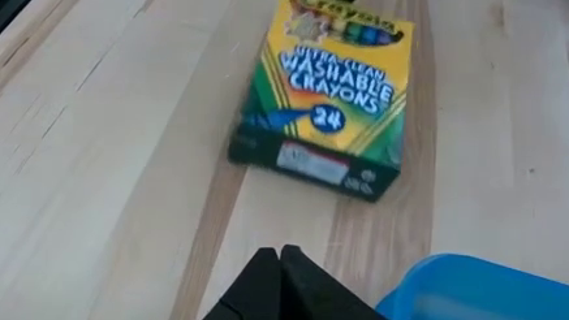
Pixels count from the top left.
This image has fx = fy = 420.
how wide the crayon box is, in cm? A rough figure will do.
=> 7
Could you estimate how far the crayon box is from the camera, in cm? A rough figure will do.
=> 18
